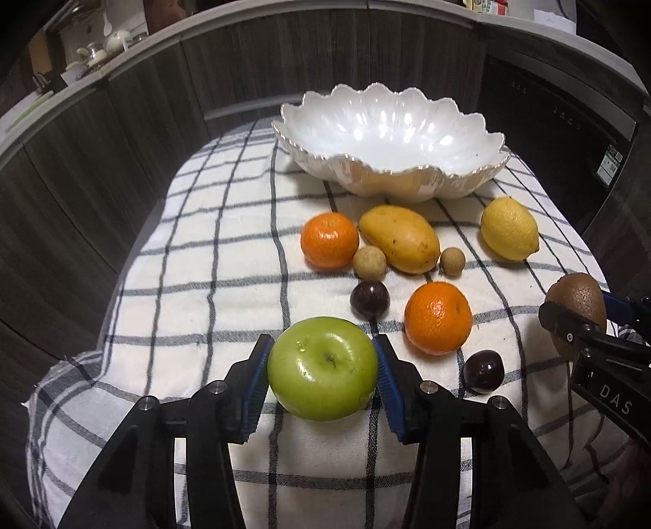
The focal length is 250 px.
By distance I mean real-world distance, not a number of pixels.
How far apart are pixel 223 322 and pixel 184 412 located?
0.122m

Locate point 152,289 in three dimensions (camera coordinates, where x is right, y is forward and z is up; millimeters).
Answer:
(-165, 202, -13)

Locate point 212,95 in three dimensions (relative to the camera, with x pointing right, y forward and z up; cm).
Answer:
(-37.5, 62.6, 61.6)

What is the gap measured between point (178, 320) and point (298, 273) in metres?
0.110

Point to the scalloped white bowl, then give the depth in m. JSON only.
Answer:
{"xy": [391, 134], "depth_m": 0.324}

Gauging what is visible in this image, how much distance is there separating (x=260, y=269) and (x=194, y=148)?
88.4 centimetres

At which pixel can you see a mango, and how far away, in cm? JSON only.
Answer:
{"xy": [401, 238], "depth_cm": 17.5}

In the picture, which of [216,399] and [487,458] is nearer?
[487,458]

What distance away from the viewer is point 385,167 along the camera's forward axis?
0.898ft

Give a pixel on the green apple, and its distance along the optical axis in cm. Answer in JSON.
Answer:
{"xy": [322, 368], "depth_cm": 8.5}

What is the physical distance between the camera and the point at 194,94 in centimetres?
60.4

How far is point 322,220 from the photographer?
0.188m

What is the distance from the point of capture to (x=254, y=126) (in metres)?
0.395

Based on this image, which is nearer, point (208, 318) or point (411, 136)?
point (208, 318)

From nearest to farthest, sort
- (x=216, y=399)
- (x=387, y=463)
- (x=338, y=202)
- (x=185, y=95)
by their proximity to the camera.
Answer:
(x=216, y=399) → (x=387, y=463) → (x=338, y=202) → (x=185, y=95)

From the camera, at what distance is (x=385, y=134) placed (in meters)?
0.326

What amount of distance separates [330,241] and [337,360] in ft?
0.358

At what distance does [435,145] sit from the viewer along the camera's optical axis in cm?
30.1

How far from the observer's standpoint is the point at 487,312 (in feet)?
0.551

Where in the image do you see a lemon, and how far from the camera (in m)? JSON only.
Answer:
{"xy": [510, 228], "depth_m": 0.165}

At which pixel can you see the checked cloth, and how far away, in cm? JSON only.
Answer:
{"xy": [195, 261], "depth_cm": 21.8}

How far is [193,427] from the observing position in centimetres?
5.2
